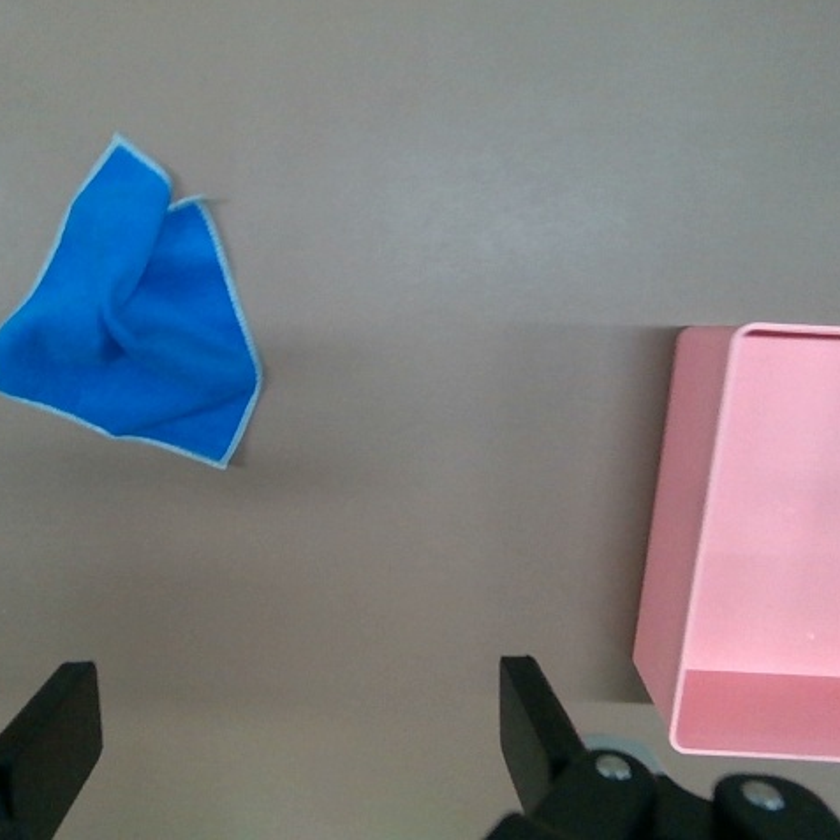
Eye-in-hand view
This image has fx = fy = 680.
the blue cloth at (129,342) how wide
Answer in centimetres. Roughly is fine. That'd be about 20 cm.
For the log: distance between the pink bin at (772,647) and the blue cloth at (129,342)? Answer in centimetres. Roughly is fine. I'd say 60 cm.
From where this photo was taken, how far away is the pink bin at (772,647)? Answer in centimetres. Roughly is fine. Estimated at 59 cm.
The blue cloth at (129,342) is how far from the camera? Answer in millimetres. That's 527 mm.
